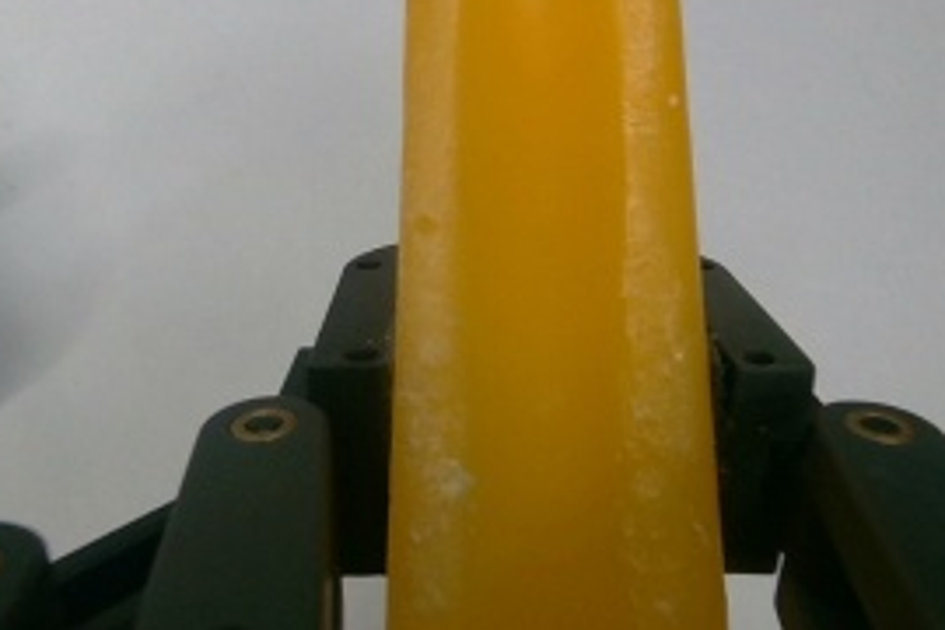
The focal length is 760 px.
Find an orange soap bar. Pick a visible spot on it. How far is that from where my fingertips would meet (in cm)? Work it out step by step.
Where the fingertips would meet: at (513, 293), depth ≈ 10.8 cm
Orange soap bar: at (554, 565), depth ≈ 6.9 cm
Ahead = object depth − fingertip depth = 6.9 − 10.8 = -3.9 cm
Right of the fingertips ≈ 0.2 cm
Down from the fingertips ≈ 2.6 cm
Distance = √(ahead² + right² + down²) = √((-3.9)² + 0.2² + 2.6²) = 4.7 cm
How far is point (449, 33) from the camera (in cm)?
8.4
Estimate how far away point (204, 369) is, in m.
0.207
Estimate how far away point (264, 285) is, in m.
0.216
